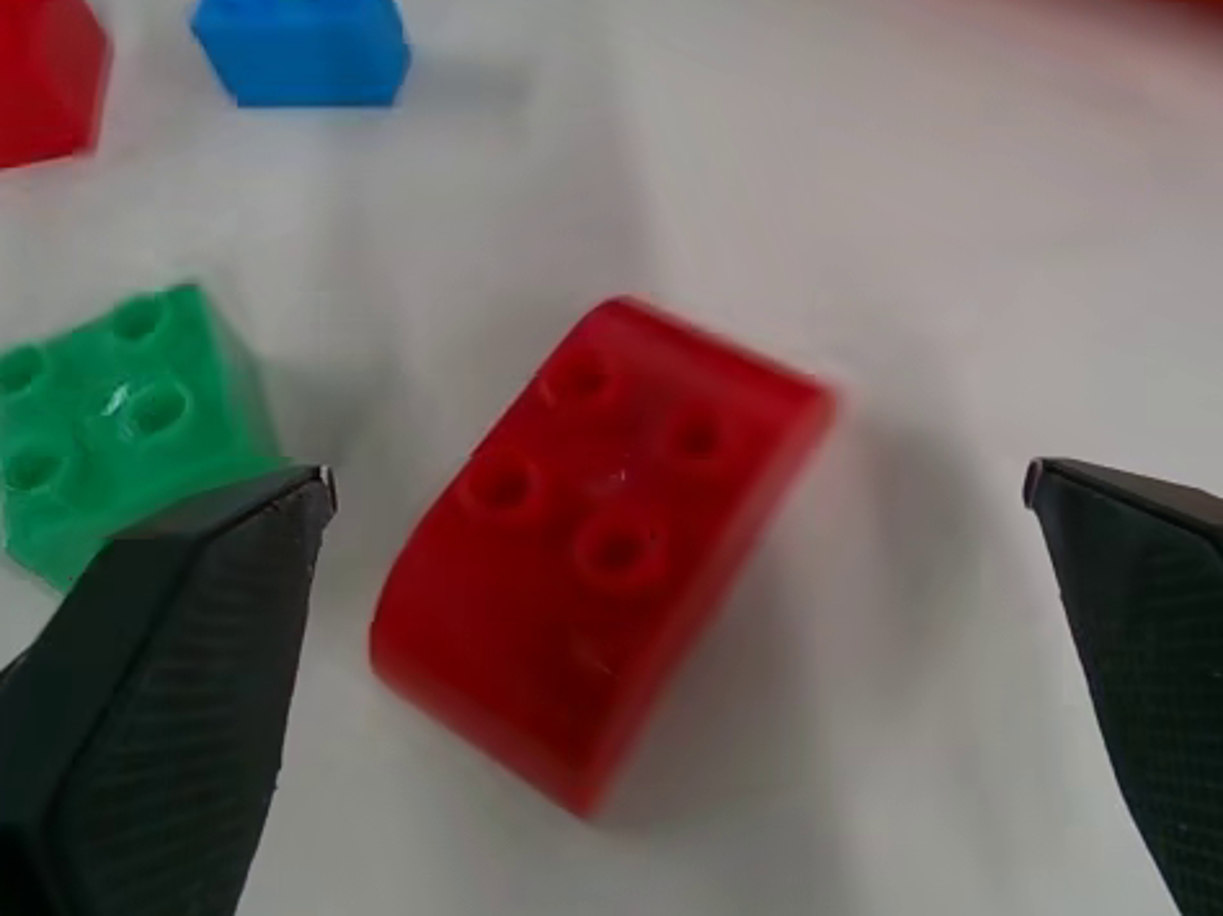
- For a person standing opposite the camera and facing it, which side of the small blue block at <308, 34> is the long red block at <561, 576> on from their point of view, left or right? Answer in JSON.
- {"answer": "left"}
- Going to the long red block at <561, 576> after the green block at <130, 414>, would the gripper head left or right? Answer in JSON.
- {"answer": "right"}
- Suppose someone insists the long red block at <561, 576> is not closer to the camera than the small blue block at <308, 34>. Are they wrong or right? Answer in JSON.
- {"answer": "wrong"}
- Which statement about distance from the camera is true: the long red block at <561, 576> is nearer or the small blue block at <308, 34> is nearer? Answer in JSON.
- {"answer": "the long red block is nearer"}
